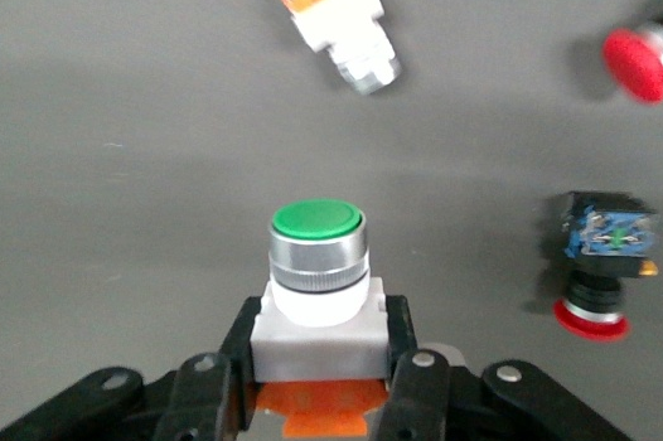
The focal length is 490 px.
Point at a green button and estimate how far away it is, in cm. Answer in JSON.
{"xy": [313, 218], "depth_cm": 13.8}
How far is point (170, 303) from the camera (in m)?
0.300
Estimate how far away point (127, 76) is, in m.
0.252
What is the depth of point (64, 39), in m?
0.246
